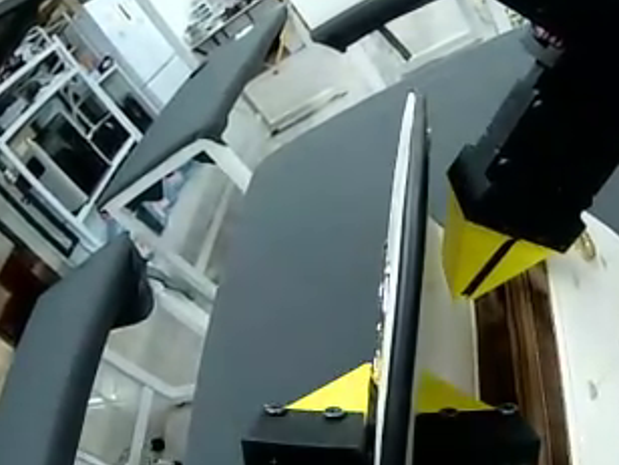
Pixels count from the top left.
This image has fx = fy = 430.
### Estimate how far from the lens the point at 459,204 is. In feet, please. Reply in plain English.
Around 0.4ft.

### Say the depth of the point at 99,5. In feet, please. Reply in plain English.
Around 11.6ft.

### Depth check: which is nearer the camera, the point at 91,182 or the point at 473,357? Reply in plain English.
The point at 473,357 is closest.

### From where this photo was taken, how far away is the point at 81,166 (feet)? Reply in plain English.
Close to 10.2ft.

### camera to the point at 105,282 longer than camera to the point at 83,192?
no

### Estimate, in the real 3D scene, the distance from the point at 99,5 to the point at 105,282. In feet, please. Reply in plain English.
I get 12.8ft.

